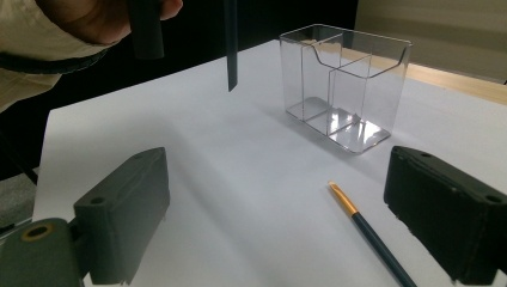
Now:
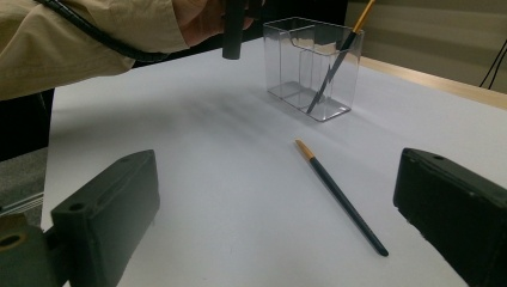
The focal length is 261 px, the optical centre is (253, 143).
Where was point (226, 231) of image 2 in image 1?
out of view
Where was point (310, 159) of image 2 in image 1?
[352, 215]
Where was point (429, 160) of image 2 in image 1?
on the gripper
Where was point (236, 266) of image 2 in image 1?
out of view
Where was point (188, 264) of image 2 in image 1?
out of view
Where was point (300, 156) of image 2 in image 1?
[338, 206]
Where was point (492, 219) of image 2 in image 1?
on the gripper
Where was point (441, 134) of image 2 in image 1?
out of view
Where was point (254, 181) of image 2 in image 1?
[282, 247]
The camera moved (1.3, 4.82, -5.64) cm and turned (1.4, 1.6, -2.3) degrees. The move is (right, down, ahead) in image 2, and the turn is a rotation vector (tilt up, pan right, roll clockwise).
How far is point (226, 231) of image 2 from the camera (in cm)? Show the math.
In image 1: out of view, so can't triangulate
Depth by eye ≈ 20.7 cm
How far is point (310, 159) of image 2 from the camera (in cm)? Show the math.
In image 1: (352, 215)
Lens distortion: small
Without the rotation = (352, 215) rotated by (-1.4, -1.6, 2.3) degrees = (341, 225)
Shift in y = 225 − 159 = 66 px
Pixels from centre = 225 − 143 = 82 px
Depth = (focal length × move down − pixels from centre × move ahead) ÷ shift = (261 × 4.82 − 82 × (-5.64)) ÷ 66 = (1258.02 − (-462.48)) ÷ 66 = 1720.5 ÷ 66 = 26.1 cm
